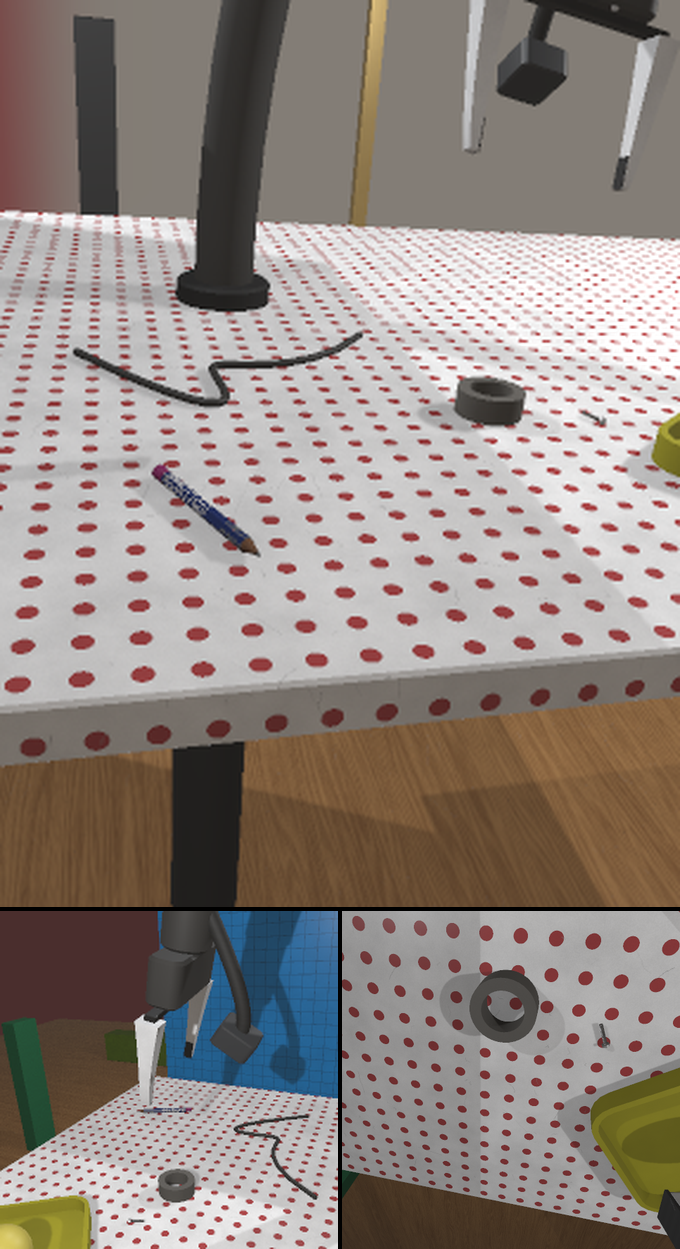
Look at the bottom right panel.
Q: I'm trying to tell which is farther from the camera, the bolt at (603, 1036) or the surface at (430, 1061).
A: surface at (430, 1061)
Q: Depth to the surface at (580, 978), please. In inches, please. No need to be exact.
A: 8
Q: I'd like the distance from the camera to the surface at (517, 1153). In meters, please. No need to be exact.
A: 0.33
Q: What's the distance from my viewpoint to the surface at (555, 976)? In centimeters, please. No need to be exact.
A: 21
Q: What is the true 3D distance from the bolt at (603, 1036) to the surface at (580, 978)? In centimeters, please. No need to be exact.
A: 5
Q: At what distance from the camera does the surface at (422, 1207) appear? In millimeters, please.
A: 2142
